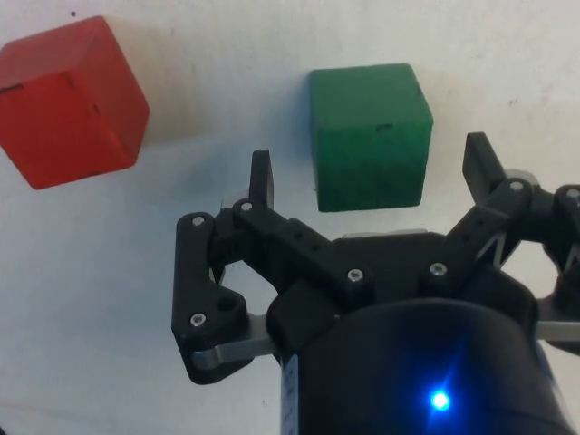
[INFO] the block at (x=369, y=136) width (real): 50 mm
